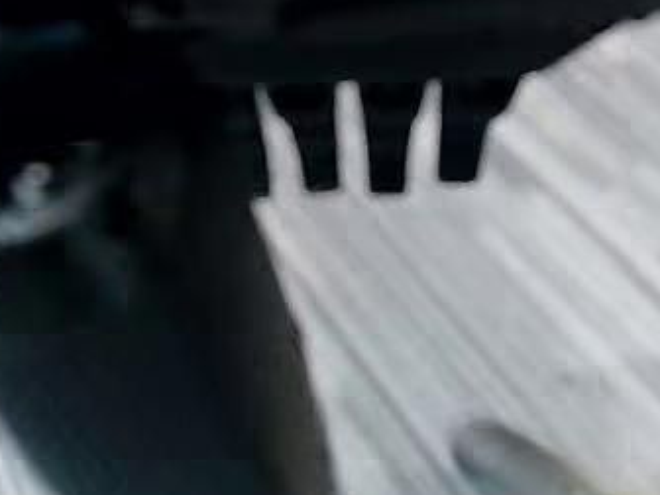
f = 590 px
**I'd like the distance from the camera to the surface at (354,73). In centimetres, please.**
6.5 cm

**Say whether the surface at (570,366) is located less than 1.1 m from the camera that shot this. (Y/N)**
Y

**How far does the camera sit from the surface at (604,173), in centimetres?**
65.1 cm

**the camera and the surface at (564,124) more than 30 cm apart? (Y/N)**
Y

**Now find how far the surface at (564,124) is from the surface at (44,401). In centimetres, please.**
69.7 cm

